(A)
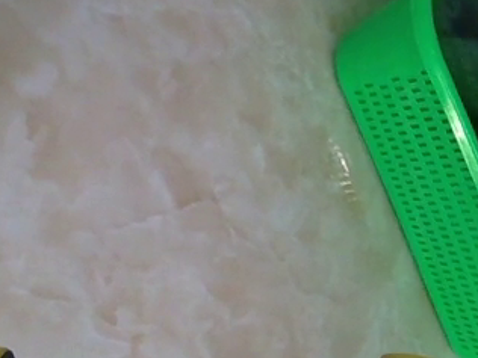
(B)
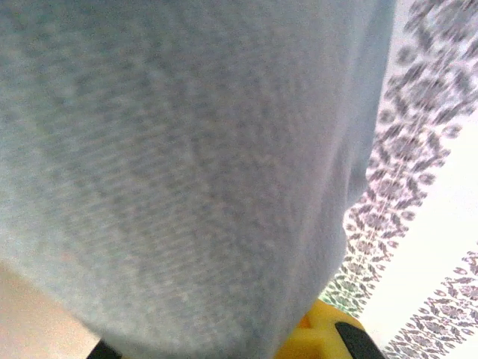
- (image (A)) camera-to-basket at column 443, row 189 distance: 430 mm.
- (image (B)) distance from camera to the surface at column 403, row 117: 277 mm.
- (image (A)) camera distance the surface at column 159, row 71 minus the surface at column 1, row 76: 69 mm.
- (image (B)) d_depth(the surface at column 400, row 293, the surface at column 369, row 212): 66 mm.
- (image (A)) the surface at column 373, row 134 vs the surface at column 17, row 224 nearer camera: The surface at column 17, row 224.
